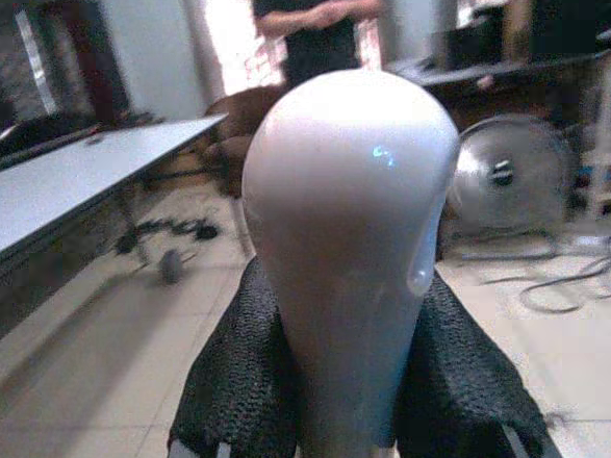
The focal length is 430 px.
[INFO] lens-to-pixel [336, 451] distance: 2.9in.
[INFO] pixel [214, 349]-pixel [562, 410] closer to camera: Pixel [214, 349].
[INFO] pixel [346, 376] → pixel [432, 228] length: 1.0in.
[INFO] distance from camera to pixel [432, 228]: 2.5in.
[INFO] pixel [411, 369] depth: 2.7in.
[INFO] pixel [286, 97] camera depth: 2.8in.
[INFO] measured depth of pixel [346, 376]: 2.4in.
